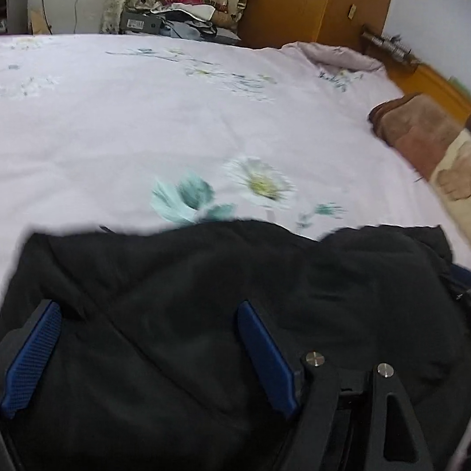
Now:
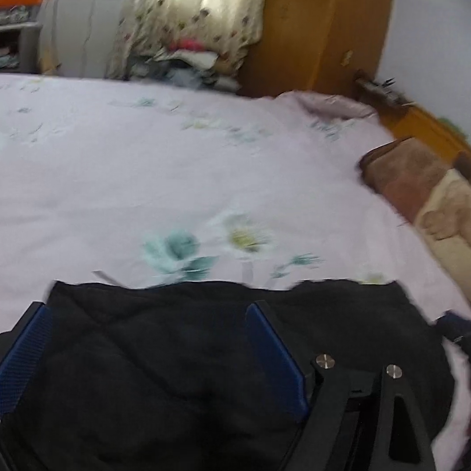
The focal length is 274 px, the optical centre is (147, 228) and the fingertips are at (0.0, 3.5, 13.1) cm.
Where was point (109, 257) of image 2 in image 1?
[114, 208]
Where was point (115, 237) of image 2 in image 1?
[119, 185]
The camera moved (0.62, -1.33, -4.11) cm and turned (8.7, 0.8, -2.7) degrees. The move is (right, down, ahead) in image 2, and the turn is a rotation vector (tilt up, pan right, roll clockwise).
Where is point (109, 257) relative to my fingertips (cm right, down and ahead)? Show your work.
Match in image 1: (114, 208)
Lens distortion: small
Without the rotation = (114, 208) rotated by (-8.7, -0.8, 2.7) degrees = (110, 248)
Parallax in y = 248 - 257 = -9 px, too small to triangulate
Depth: about 31.2 cm
Right of the camera = (x - centre x) * depth / focal length = (109 - 147) * 31.2 / 274 = -4.3 cm
Down from the camera = (y - centre y) * depth / focal length = (257 - 228) * 31.2 / 274 = 3.3 cm
From the fingertips = (right, down, depth) - fingertips = (-4.3, 3.3, 31.2) - (0.0, 3.5, 13.1) = (-4.3, -0.2, 18.1) cm
Between the fingers? no
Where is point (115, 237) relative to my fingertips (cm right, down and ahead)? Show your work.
Match in image 1: (119, 185)
Lens distortion: small
Without the rotation = (119, 185) rotated by (-8.7, -0.8, 2.7) degrees = (117, 226)
Parallax in y = 226 - 237 = -11 px
Pixels from centre = 226 - 228 = -2 px
Depth = (focal length * move down - pixels from centre * move ahead) / parallax = (274 * (-1.33) - (-2) * (-4.11)) / (-11) = (-364.42 - 8.22) / (-11) = -372.64 / (-11) = 33.9 cm
Right of the camera = (x - centre x) * depth / focal length = (115 - 147) * 33.9 / 274 = -4.0 cm
Down from the camera = (y - centre y) * depth / focal length = (237 - 228) * 33.9 / 274 = 1.1 cm
From the fingertips = (right, down, depth) - fingertips = (-4.0, 1.1, 33.9) - (0.0, 3.5, 13.1) = (-4.0, -2.4, 20.8) cm
Between the fingers? no
